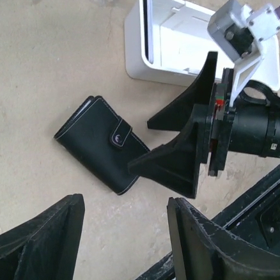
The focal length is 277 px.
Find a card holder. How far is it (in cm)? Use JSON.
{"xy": [97, 144], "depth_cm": 31.7}
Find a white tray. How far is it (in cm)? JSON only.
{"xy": [136, 48], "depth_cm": 33.4}
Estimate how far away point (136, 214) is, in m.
0.371
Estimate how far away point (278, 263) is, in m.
0.061
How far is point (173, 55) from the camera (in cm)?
41.6
